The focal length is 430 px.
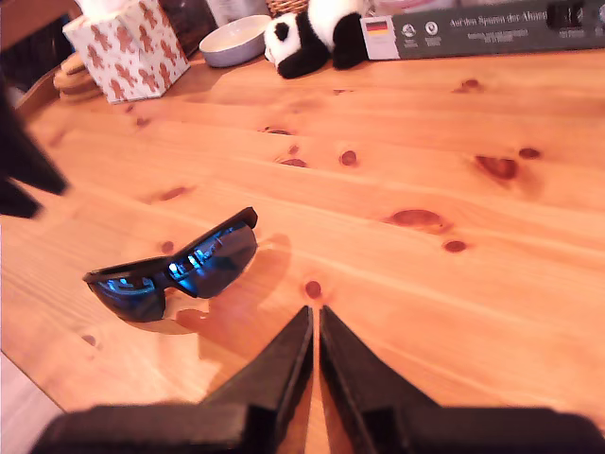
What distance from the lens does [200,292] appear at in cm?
29.7

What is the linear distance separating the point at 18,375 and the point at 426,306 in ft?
1.016

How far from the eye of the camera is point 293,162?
1.414ft

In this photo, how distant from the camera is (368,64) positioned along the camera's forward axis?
21.18 inches

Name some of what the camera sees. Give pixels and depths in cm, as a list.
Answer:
- table (492,285): 26.5 cm
- box (492,23): 44.0 cm

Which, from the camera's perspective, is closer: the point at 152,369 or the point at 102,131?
the point at 152,369

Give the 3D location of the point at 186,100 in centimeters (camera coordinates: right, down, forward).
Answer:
(-18.0, -18.9, 63.1)

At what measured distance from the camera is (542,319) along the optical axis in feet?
0.788

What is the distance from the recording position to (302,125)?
478mm

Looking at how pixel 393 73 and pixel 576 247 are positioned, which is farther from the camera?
pixel 393 73

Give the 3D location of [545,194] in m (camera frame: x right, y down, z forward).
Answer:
(0.167, -0.025, 0.304)

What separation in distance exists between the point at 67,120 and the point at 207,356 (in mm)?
617

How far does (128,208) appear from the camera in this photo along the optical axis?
0.460 m

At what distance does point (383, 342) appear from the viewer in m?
0.258

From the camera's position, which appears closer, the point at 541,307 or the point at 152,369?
the point at 541,307

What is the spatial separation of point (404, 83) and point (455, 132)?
0.397 feet

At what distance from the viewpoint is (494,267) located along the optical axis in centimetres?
27.3

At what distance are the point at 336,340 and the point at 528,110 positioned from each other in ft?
1.165
